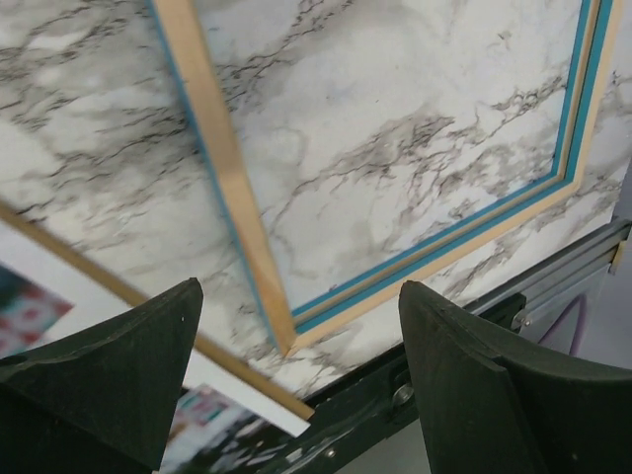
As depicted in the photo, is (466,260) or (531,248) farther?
(531,248)

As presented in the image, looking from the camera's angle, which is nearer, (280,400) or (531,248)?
(280,400)

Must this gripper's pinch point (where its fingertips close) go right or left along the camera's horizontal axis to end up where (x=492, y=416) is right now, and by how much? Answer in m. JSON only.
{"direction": "right", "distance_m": 0.039}

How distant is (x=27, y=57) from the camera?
0.508 feet

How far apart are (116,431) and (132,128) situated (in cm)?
14.6

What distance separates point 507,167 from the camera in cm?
34.2

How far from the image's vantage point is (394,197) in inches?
11.43

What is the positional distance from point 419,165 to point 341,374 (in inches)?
7.85

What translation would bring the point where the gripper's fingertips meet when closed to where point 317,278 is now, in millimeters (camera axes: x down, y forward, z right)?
(9, 139, 5)

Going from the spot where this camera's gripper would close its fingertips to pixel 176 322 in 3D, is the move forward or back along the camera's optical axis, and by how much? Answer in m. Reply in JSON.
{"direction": "back", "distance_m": 0.027}

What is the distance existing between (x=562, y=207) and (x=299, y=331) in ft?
1.10

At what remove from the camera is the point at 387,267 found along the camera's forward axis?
12.43 inches

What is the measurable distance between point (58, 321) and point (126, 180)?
8.4cm

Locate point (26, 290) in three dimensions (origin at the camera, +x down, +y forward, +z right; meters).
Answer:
(0.024, 0.188, -0.144)

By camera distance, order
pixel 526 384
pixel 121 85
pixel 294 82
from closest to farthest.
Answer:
pixel 526 384, pixel 121 85, pixel 294 82

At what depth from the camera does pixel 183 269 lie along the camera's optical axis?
0.23 meters

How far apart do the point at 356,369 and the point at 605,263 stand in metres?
0.43

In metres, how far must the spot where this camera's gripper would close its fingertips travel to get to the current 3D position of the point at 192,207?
0.10

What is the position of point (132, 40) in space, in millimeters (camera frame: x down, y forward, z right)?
(-89, 170, -82)

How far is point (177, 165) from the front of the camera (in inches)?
7.97

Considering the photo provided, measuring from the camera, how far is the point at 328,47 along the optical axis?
0.21m

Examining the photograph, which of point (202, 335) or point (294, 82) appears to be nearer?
point (294, 82)

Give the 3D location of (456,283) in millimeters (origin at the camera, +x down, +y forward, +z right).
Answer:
(42, 386, 138)

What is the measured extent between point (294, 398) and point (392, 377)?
118 mm

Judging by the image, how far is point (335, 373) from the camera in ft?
1.15

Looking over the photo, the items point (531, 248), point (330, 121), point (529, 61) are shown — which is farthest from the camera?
point (531, 248)

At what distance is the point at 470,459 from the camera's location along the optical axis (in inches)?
3.27
